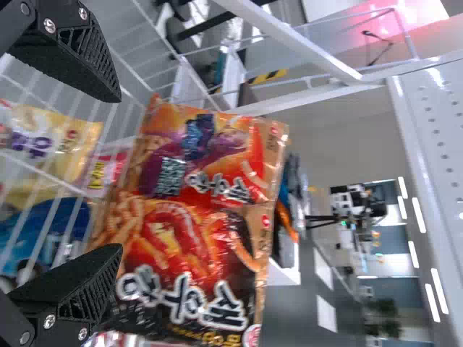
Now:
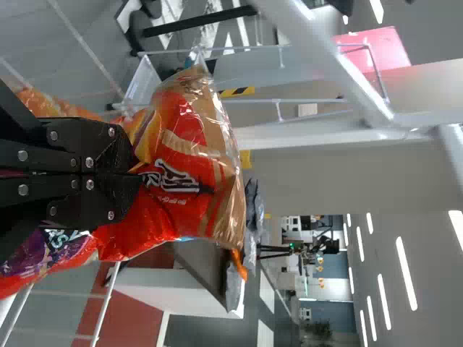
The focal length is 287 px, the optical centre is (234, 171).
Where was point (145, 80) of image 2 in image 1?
[186, 79]
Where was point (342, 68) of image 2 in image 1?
[318, 54]
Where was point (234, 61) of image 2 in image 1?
[264, 46]
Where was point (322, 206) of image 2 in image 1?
[366, 174]
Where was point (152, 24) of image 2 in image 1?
[184, 28]
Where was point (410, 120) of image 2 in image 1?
[370, 76]
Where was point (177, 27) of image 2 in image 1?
[206, 26]
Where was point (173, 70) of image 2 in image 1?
[209, 65]
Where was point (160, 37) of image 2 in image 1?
[193, 37]
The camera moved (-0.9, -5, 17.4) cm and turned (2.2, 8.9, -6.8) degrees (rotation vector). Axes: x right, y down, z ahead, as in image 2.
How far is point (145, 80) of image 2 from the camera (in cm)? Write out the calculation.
Same point in image 1: (186, 79)
Lens distortion: small
With the camera's turn undone = (186, 79) rotated by (-2.2, -8.9, 6.8) degrees = (151, 80)
Disparity in x = 151 − 145 = 6 px, too small to triangulate
Depth ≈ 199.9 cm
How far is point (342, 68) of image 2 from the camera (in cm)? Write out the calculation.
Same point in image 1: (318, 54)
Lens distortion: small
With the camera's turn undone = (318, 54) rotated by (-2.2, -8.9, 6.8) degrees = (282, 78)
Disparity in x = 282 − 342 = -60 px
Pixels from centre = 282 − 234 = 48 px
Depth = (focal length × move right − pixels from centre × move ahead) / disparity = (287 × (-0.9) − 48 × 17.4) / (-60) = (-258.3 − 835.2) / (-60) = -1093.5 / (-60) = 18.2 cm
